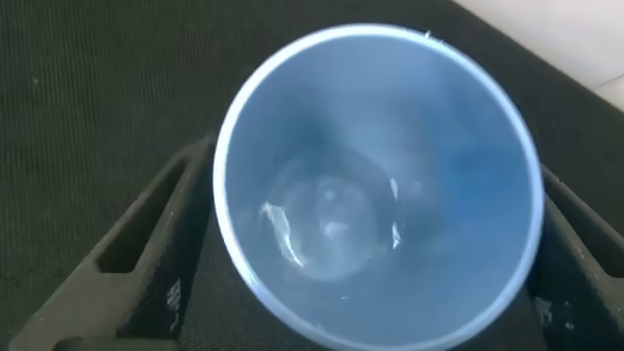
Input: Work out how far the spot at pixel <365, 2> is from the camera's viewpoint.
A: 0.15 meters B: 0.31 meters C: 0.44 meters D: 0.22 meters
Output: D
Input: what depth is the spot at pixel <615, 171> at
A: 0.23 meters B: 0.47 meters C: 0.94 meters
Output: A
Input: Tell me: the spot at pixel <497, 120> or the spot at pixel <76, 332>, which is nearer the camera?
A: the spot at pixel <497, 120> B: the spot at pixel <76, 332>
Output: B
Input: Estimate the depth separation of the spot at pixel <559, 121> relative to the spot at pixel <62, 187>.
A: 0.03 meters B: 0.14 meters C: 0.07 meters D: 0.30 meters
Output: C
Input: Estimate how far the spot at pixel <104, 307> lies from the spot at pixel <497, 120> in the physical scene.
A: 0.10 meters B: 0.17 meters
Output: A
